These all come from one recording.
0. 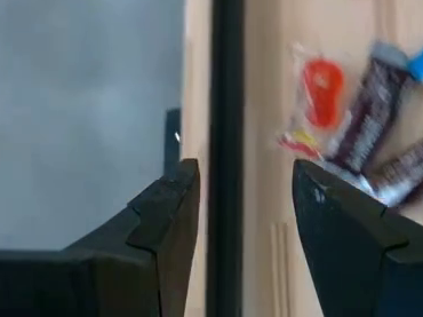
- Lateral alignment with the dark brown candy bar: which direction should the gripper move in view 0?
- Right
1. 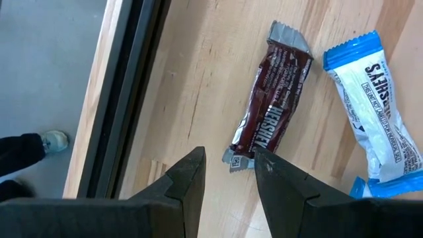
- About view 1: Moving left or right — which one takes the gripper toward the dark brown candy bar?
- Right
